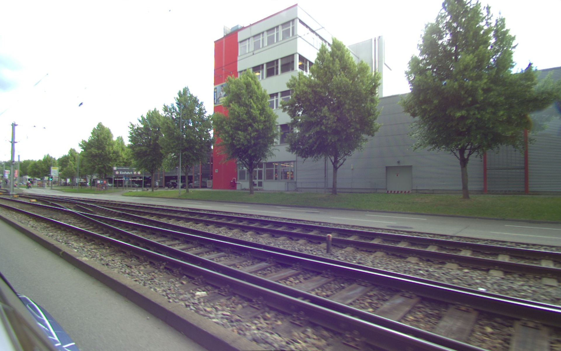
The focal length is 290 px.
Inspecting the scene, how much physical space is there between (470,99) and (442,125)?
2.17 metres

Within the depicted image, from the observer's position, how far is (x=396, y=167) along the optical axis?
2777 cm

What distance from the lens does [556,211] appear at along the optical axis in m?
14.1

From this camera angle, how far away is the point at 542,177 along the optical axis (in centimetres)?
2118

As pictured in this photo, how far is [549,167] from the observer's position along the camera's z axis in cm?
2097

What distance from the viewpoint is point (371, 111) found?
70.3 feet

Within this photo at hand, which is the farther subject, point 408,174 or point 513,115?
point 408,174

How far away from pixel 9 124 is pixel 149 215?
90.4 feet

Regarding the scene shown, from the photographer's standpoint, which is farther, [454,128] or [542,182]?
[542,182]

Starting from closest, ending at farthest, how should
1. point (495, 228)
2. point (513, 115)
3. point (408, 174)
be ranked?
1. point (495, 228)
2. point (513, 115)
3. point (408, 174)

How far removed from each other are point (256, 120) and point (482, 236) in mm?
22752

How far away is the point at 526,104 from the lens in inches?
647

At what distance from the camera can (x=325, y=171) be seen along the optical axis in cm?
2666

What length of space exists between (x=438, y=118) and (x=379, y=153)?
1028 cm

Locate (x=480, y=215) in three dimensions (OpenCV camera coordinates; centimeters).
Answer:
(1071, 210, 1526)

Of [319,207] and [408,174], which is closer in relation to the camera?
[319,207]

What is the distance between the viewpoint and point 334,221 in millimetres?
11403

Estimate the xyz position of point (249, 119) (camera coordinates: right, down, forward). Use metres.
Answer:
(-2.54, -5.20, 28.22)

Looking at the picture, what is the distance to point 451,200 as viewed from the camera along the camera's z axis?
18.3 meters

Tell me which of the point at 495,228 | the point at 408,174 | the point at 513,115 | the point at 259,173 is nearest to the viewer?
the point at 495,228

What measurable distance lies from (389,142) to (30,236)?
2707cm

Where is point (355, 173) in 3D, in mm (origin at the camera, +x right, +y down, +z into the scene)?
(8137, -67, 30073)

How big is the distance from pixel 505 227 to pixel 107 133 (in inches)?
2429
